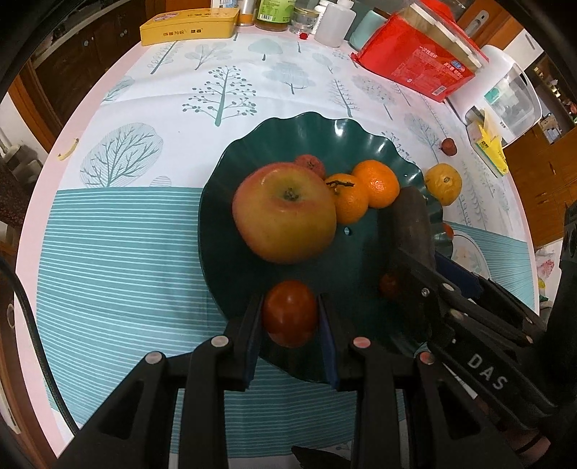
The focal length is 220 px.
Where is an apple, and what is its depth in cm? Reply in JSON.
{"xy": [285, 213], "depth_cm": 11.4}
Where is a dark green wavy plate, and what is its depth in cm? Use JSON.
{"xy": [289, 144], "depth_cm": 18.5}
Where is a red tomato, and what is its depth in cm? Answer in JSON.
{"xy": [290, 312], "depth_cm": 10.2}
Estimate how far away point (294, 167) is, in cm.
12.7
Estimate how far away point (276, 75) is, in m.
0.24
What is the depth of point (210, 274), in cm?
13.2
